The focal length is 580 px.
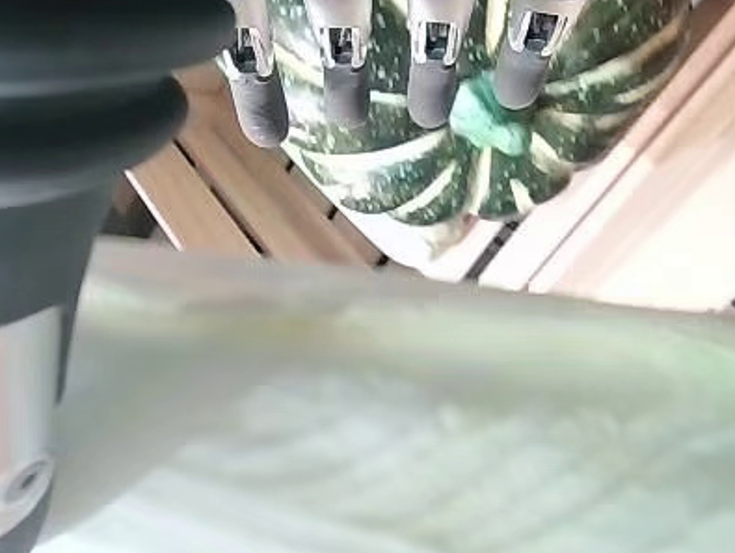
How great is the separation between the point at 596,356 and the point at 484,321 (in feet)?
0.081

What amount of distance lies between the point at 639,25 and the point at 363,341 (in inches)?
10.66

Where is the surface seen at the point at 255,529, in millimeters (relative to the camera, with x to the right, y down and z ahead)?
(-18, 41, 98)

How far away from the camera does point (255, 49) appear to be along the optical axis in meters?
0.128

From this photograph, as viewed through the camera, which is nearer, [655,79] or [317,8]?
[317,8]

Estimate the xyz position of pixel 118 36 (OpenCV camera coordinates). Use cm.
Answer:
(-2.1, -2.0, 5.0)

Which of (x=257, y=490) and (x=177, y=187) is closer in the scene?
(x=257, y=490)

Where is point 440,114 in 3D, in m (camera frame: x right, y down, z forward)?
(0.023, -0.051, 0.183)

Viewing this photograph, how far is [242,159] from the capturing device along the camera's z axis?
0.639 m

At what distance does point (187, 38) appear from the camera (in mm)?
56

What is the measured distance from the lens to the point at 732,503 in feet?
0.340

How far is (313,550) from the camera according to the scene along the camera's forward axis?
0.319 ft

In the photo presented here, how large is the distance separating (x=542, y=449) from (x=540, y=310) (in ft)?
0.111

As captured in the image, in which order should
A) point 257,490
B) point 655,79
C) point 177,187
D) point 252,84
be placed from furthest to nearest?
1. point 177,187
2. point 655,79
3. point 252,84
4. point 257,490

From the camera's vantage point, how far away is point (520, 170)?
0.343 metres

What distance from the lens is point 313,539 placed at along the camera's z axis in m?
0.098

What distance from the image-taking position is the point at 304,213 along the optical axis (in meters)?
0.613

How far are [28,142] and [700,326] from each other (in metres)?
0.133

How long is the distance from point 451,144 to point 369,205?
0.243 feet

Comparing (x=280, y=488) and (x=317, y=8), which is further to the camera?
(x=317, y=8)

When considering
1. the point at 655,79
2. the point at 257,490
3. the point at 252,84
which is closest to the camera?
the point at 257,490

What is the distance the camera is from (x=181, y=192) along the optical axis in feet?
1.884

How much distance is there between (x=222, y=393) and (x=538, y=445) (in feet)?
0.192
